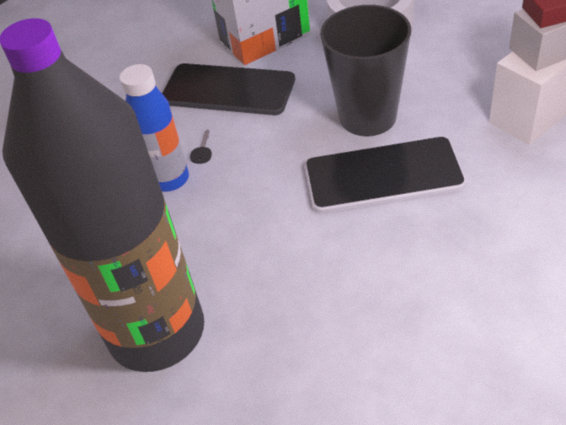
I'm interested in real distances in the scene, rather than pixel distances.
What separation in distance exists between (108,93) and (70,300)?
0.920ft

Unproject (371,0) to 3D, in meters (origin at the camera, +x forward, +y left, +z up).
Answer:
(0.925, -0.112, 0.266)

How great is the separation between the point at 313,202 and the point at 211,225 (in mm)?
103

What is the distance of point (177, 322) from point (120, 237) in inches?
4.82

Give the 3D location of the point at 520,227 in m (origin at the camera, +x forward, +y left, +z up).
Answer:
(0.684, -0.221, -0.014)

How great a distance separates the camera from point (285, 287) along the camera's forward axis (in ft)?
2.193

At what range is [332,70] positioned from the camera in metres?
0.732

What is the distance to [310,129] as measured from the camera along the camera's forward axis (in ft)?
2.633

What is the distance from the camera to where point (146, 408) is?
1.982ft

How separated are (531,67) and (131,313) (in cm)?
44.2

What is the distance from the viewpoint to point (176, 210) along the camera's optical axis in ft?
2.445

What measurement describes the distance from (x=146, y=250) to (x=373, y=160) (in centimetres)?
30.5

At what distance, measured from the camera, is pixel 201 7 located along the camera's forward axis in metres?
0.982

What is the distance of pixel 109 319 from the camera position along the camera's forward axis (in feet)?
1.861

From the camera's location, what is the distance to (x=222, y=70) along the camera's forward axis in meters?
0.874

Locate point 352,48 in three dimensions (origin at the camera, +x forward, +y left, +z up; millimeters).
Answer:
(779, -74, 173)

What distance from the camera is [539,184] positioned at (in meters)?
0.716

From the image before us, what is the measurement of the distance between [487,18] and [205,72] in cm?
35.1
